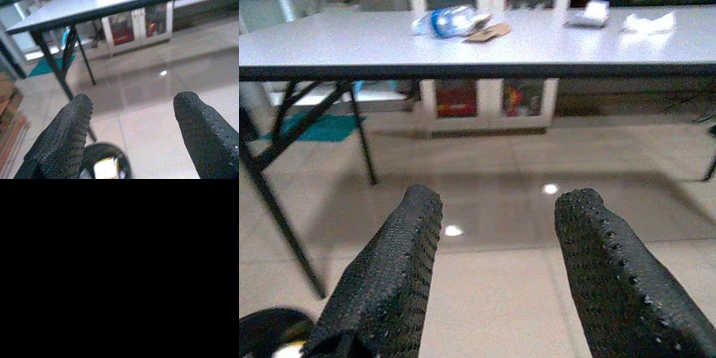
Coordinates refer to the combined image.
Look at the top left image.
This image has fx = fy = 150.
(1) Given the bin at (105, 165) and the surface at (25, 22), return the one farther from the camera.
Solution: The more distant is the bin at (105, 165).
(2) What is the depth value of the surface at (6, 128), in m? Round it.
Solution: It's about 1.04 metres away.
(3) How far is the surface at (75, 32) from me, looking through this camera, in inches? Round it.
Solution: It's roughly 28 inches from the lens.
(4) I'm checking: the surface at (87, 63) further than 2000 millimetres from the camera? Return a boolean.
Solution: False
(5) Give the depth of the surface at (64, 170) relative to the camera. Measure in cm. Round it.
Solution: Roughly 6 centimetres.
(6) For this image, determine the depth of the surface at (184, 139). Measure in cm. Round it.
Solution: Somewhere near 9 centimetres.
